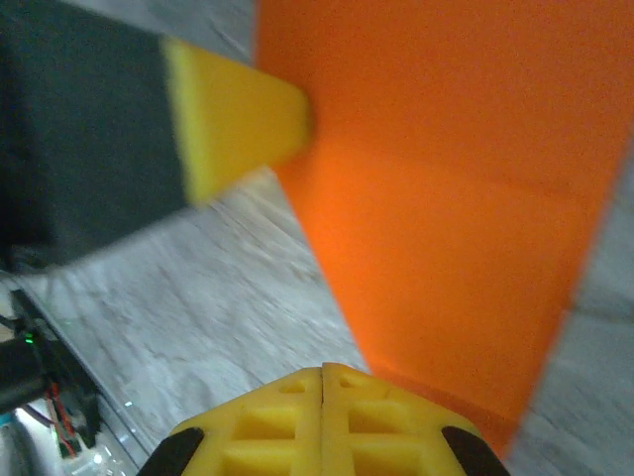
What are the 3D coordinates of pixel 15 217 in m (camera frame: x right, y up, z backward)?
(-0.071, 0.005, -0.090)

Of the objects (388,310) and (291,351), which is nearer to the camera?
(388,310)

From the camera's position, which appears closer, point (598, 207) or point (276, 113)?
point (598, 207)

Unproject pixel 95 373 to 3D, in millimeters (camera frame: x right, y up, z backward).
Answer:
(-177, -107, -304)

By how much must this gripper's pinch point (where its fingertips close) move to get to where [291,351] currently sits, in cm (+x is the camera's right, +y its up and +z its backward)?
(-1.0, -0.5, -4.3)

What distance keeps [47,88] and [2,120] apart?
0.013 m

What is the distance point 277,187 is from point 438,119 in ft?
0.184

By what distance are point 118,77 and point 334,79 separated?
51mm

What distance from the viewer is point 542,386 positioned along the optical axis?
8.3 centimetres

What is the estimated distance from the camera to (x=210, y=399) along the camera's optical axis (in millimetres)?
184

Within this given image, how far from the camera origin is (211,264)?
0.521 ft

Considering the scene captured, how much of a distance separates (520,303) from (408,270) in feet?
0.087

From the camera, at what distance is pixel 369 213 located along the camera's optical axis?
4.04 inches

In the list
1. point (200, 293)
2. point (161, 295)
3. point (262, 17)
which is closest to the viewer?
point (262, 17)

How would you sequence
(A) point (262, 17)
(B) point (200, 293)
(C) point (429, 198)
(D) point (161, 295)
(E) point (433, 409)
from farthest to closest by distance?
(D) point (161, 295)
(B) point (200, 293)
(A) point (262, 17)
(C) point (429, 198)
(E) point (433, 409)

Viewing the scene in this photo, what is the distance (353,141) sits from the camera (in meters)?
0.101

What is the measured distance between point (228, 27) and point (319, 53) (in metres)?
0.041

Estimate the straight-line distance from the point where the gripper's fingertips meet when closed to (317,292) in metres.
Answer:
0.034

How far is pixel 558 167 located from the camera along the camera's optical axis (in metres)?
0.072

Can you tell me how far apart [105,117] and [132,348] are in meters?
0.198

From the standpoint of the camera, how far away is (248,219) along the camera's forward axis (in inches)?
5.40

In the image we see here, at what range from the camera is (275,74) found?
11.4 cm

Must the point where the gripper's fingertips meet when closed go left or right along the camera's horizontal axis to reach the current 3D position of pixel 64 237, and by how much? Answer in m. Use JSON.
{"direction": "left", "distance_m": 0.058}

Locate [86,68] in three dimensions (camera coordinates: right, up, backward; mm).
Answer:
(-46, 34, -77)

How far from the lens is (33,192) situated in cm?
8.5

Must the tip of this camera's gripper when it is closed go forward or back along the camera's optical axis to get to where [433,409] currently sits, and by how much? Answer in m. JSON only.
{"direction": "back", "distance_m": 0.024}

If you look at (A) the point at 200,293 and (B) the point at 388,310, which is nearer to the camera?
(B) the point at 388,310
